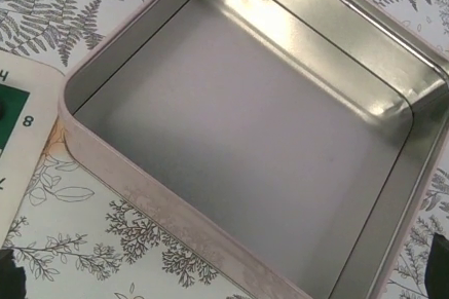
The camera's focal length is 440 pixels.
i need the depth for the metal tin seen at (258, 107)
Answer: Roughly 0.296 m.
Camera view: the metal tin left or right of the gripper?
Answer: Right.
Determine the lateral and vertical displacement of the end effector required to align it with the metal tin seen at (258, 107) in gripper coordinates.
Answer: 0.014 m right / 0.050 m down.
